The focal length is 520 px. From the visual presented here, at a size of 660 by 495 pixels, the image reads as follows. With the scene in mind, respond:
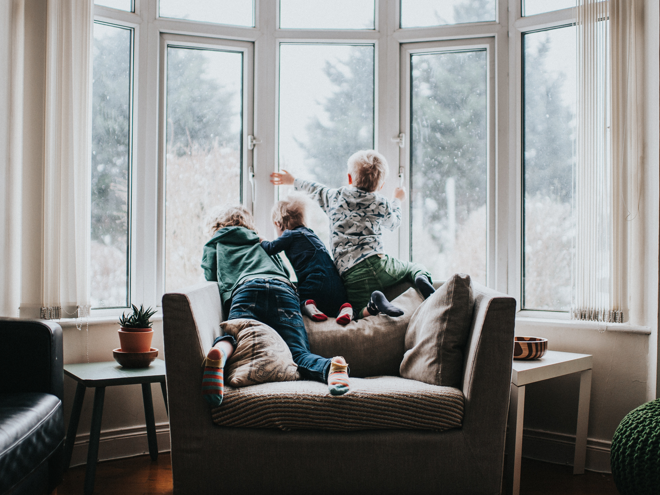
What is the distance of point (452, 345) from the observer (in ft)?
6.01

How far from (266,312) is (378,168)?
0.97 m

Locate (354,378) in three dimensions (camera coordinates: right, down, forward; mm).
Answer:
(89, 484, 1945)

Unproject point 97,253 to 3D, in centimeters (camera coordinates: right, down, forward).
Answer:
(-112, 3, 252)

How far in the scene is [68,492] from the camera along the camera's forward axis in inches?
78.1

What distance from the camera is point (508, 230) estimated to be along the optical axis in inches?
107

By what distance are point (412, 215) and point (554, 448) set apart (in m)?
1.31

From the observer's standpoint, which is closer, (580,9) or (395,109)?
(580,9)

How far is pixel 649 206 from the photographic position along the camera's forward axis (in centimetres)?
223

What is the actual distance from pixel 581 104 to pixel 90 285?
241 centimetres

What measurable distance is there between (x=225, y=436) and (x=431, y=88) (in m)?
2.06

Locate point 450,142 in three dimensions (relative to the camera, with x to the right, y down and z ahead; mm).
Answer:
(643, -565, 2809)

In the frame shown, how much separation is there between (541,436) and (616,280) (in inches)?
31.6

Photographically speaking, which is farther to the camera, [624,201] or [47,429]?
[624,201]

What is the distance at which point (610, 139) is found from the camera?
232cm

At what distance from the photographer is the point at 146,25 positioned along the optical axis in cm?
262

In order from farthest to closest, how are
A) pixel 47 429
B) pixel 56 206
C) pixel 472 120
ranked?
pixel 472 120
pixel 56 206
pixel 47 429

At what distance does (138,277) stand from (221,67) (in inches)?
46.5

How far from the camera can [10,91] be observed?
7.21ft

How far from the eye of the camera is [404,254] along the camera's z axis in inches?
112

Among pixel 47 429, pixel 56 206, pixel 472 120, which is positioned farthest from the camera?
pixel 472 120

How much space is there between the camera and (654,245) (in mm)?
2194

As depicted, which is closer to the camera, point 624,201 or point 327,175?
point 624,201
